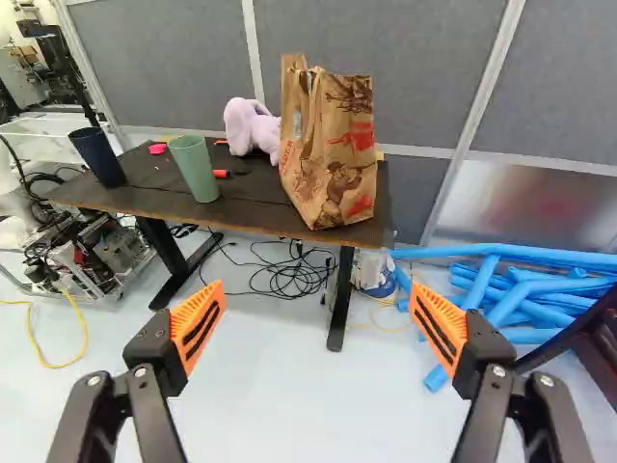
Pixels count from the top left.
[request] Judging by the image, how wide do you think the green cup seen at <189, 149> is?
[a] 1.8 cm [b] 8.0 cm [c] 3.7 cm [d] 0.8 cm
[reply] b
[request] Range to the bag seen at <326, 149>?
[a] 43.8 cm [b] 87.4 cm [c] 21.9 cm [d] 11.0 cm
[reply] a
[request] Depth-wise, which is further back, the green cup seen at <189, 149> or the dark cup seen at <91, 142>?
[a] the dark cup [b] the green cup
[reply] a
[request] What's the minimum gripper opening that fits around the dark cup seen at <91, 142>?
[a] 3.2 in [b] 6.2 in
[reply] a
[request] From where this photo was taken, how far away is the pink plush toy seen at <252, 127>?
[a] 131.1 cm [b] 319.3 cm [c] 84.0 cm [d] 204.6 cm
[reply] c
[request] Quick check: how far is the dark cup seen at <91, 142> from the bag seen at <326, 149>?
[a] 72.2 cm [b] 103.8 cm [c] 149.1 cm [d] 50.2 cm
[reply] a
